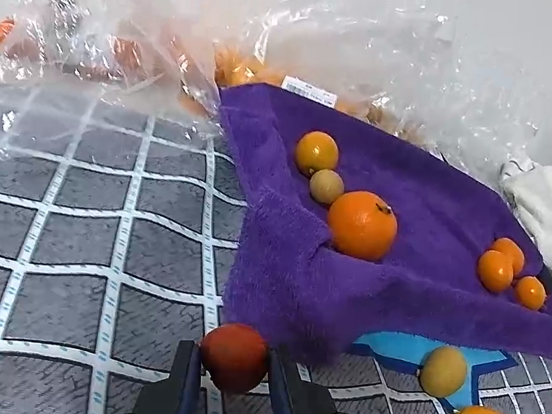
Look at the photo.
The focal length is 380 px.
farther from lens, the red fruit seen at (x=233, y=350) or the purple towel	The purple towel.
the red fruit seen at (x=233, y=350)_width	0.020 m.
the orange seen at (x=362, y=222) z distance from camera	0.198 m.
